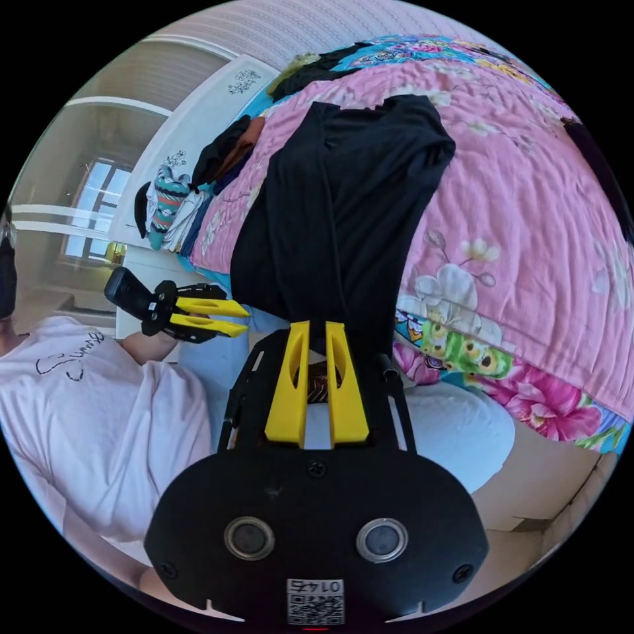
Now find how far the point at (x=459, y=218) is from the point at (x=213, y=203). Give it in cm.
85.5
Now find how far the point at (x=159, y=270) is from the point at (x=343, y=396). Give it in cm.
165.8
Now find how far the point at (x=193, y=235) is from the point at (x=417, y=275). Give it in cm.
98.4
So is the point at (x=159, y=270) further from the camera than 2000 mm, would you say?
No.
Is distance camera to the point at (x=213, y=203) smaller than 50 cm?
No.
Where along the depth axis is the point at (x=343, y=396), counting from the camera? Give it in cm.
7.2
